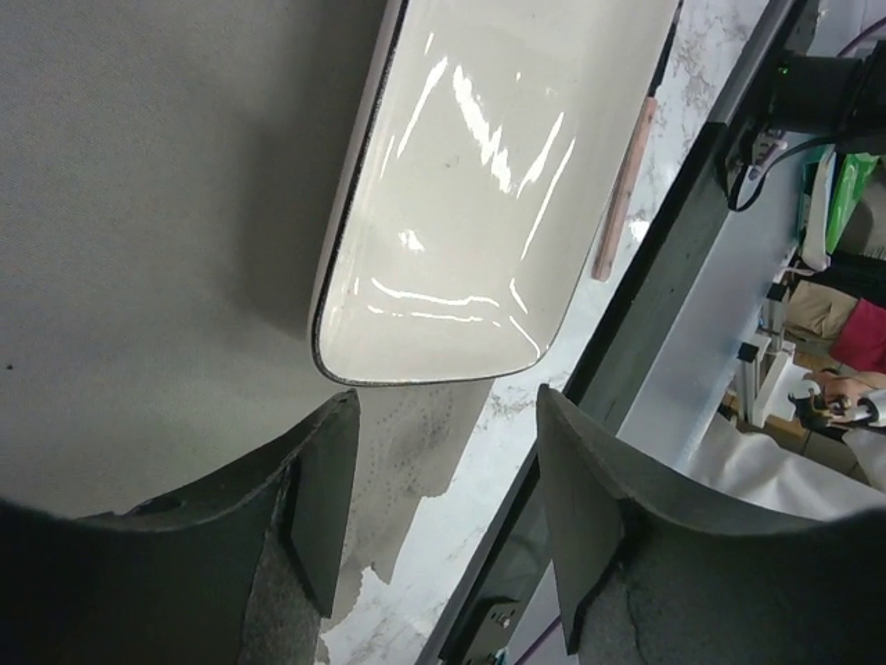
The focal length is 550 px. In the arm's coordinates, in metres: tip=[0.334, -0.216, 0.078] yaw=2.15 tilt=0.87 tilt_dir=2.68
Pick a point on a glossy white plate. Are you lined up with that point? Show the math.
Glossy white plate: at (500, 111)
Where the gripper would land if it went straight down: (344, 346)
Error right in the picture ≈ 0.091 m
Error up in the picture ≈ 0.065 m
Picture right, in the arm's axes = (cos(yaw), sin(yaw)) = (cos(2.15), sin(2.15)) = (-0.547, 0.837)
Picture up, in the arm's axes = (-sin(yaw), cos(yaw)) = (-0.837, -0.547)
Move = error right × picture right + error up × picture up = 0.091 × (-0.547, 0.837) + 0.065 × (-0.837, -0.547) = (-0.104, 0.041) m
Target = tip + move = (0.334, -0.216) + (-0.104, 0.041) = (0.230, -0.175) m
Distance to move = √((-0.104)² + 0.041²) = 0.112 m
Lined up (within 0.02 m)? 0.112 ≥ 0.02, so no
